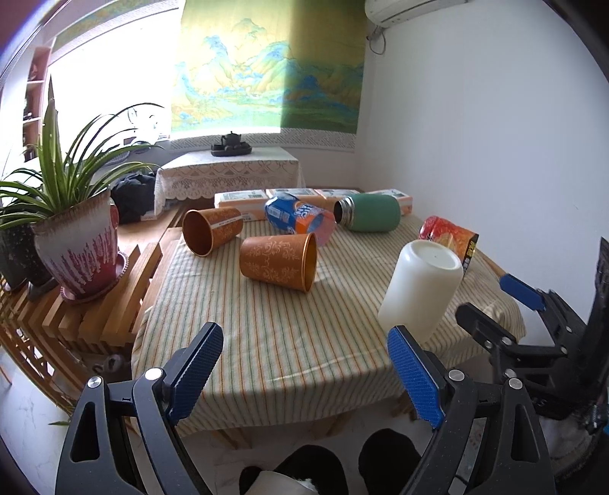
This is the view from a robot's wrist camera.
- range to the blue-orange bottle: 36.6 cm
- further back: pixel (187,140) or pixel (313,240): pixel (187,140)
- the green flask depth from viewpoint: 42.1 cm
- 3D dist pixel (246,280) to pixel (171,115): 172.6 cm
